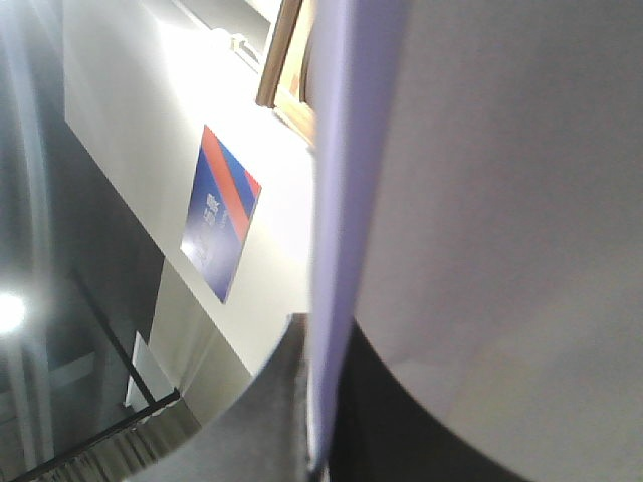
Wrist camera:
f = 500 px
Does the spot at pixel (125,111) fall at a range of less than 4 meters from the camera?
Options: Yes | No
Yes

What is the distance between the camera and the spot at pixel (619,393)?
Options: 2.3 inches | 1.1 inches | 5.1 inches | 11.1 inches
11.1 inches

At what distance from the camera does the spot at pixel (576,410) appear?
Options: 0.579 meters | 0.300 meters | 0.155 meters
0.300 meters

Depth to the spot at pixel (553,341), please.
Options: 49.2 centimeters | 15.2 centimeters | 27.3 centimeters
27.3 centimeters

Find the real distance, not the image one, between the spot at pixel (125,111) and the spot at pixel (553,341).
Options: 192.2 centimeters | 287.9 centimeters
192.2 centimeters

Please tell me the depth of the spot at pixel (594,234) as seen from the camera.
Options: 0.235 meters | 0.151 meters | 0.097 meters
0.235 meters

